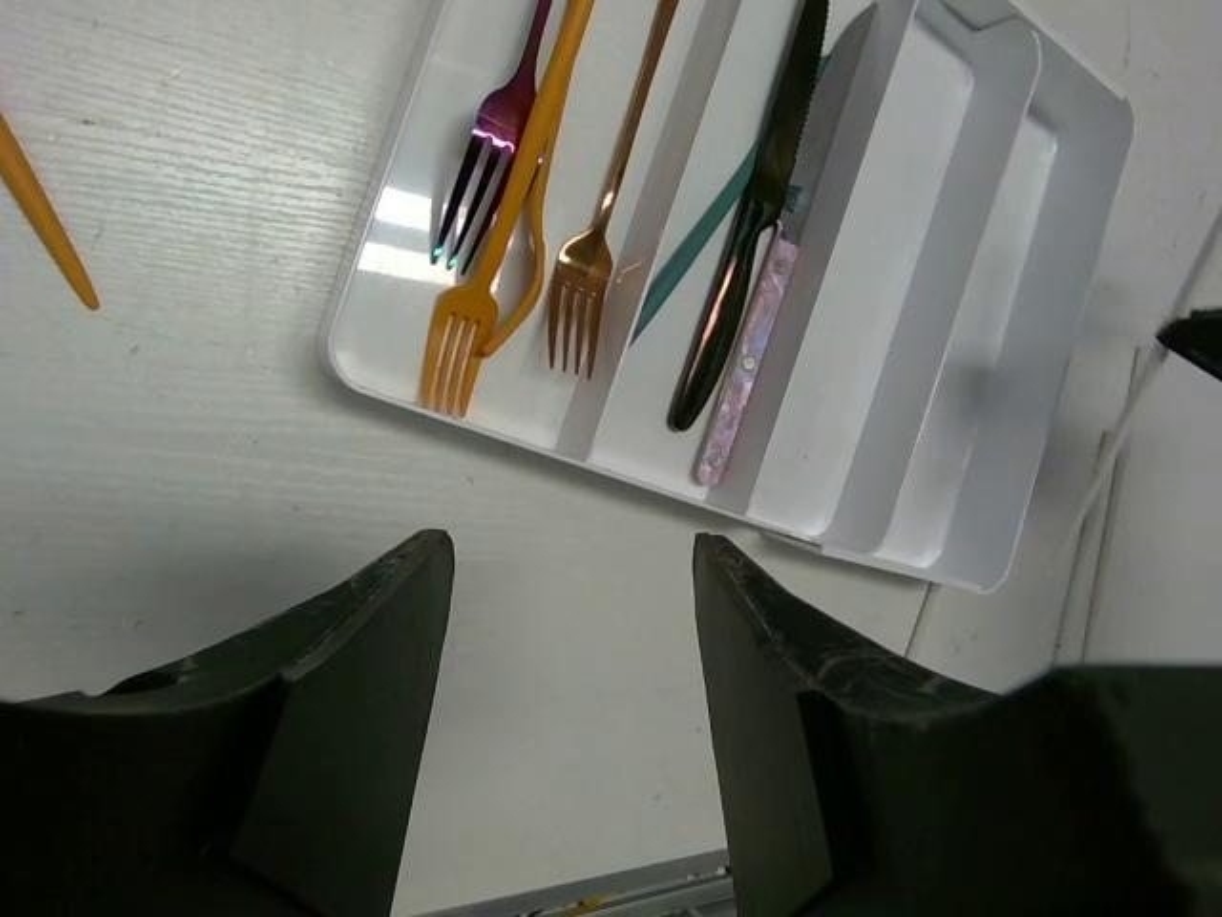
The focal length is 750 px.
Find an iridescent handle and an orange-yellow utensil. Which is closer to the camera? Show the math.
Iridescent handle: pixel (760, 314), depth ~ 33.8 cm
Orange-yellow utensil: pixel (35, 211), depth ~ 22.4 cm
Depths: 22.4 < 33.8
Answer: orange-yellow utensil
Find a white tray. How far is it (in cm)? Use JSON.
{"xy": [888, 453], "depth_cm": 36.9}
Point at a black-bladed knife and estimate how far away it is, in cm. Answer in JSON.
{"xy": [766, 191], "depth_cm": 33.0}
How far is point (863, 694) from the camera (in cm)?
7.1
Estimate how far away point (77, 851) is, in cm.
5.0
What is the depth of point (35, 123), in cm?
22.2
